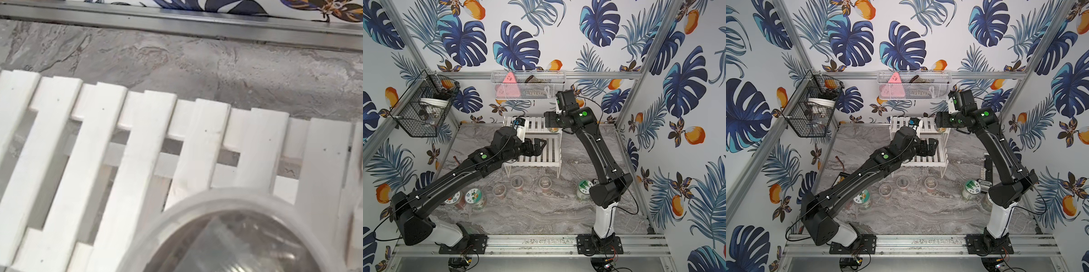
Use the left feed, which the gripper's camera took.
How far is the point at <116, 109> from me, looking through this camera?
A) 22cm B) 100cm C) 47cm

A)

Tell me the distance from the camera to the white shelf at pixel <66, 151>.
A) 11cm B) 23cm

B)

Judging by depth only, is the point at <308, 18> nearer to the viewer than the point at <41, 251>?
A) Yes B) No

B)

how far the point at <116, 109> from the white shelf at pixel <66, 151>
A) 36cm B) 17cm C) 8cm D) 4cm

D)

